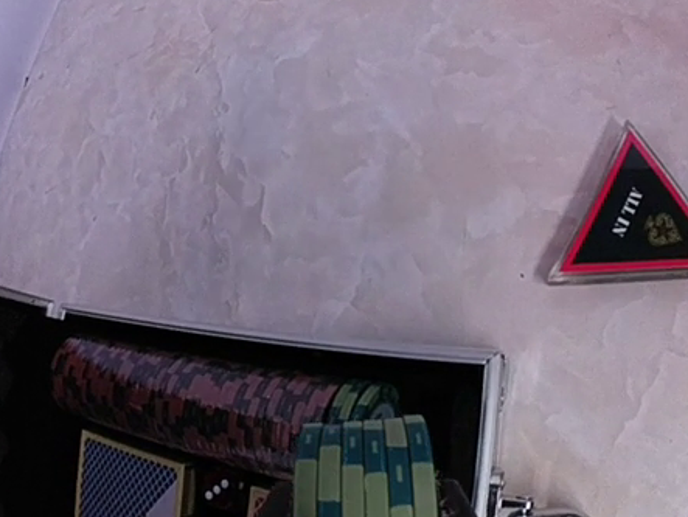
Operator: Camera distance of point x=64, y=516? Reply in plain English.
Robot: The camera is 22.0 cm from point x=64, y=516.
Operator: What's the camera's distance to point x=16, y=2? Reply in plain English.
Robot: Around 37.6 cm.
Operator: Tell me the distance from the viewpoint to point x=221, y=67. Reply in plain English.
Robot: The camera is 28.8 cm from point x=221, y=67.
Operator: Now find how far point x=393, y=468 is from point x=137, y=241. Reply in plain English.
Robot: About 23.4 cm.
